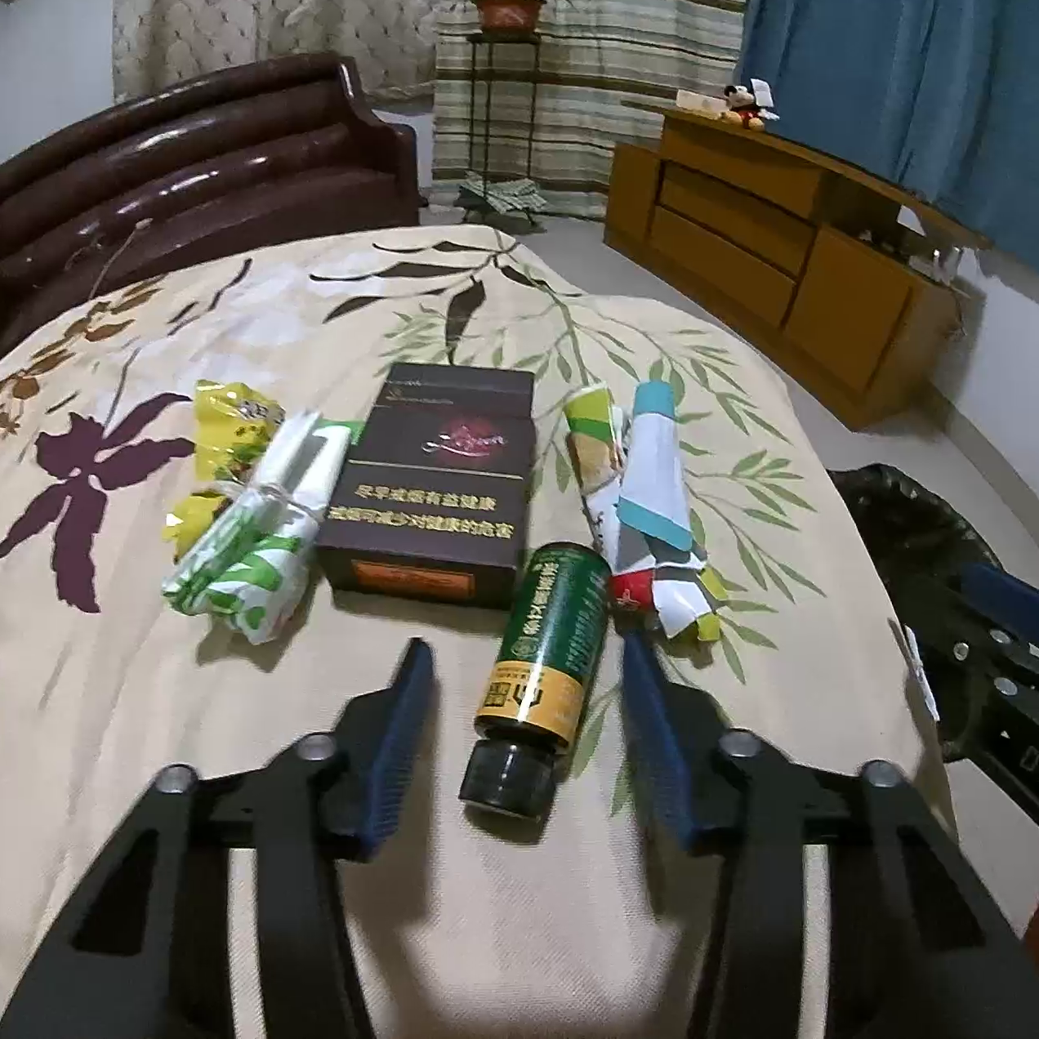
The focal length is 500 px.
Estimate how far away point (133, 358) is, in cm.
21.2
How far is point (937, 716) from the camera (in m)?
0.117
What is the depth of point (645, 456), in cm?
14.7
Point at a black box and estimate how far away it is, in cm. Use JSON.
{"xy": [430, 506], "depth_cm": 13.6}
